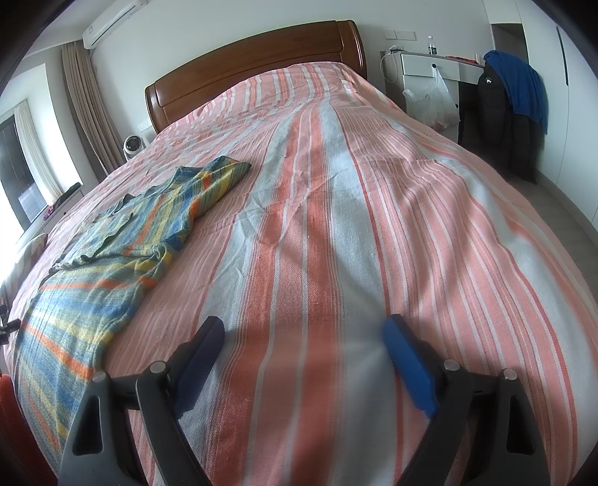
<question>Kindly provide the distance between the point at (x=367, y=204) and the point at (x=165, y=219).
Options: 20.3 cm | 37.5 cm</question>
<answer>20.3 cm</answer>
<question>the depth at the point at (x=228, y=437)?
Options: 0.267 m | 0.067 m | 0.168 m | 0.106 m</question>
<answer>0.067 m</answer>
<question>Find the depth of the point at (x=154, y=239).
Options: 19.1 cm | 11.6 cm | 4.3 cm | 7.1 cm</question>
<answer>19.1 cm</answer>
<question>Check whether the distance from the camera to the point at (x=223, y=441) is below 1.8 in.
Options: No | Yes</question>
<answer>No</answer>
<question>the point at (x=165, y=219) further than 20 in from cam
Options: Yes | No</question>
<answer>No</answer>
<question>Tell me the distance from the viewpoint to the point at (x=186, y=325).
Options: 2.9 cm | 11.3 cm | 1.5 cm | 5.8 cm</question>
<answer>11.3 cm</answer>
